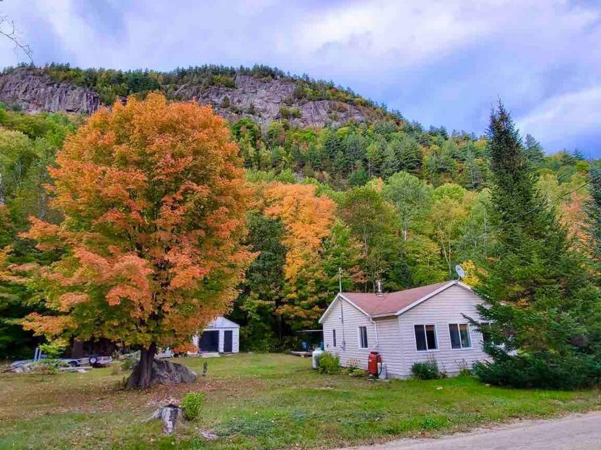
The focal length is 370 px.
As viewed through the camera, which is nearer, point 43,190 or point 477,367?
point 477,367

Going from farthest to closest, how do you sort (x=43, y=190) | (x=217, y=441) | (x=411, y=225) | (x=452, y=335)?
1. (x=411, y=225)
2. (x=43, y=190)
3. (x=452, y=335)
4. (x=217, y=441)

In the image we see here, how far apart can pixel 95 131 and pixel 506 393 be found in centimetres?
1680

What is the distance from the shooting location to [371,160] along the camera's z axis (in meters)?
79.4

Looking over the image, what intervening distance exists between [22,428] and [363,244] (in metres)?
30.3

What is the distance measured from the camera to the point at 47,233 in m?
12.7

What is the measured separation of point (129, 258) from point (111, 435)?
5.13 meters

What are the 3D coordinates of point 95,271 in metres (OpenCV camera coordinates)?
(-6.22, 1.42, 11.13)

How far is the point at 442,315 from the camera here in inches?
666

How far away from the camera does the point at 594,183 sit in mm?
19016

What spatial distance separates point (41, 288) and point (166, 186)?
593cm

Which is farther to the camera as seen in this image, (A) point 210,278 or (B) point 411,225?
(B) point 411,225

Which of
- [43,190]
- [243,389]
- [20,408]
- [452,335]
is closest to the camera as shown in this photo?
[20,408]

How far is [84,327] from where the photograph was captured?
12.6m

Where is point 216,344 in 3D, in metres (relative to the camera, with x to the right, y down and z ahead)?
(-7.43, 10.64, 32.53)

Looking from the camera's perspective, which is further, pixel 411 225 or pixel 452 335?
pixel 411 225

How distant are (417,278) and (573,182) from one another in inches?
1005

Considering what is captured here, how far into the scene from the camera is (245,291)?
36.9 m

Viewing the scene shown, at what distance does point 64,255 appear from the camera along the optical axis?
13.6m

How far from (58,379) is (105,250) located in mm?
10281

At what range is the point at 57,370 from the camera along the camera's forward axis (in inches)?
813

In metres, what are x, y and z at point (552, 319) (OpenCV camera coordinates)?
(8.35, 3.15, 12.16)

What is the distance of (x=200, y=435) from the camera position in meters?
6.96
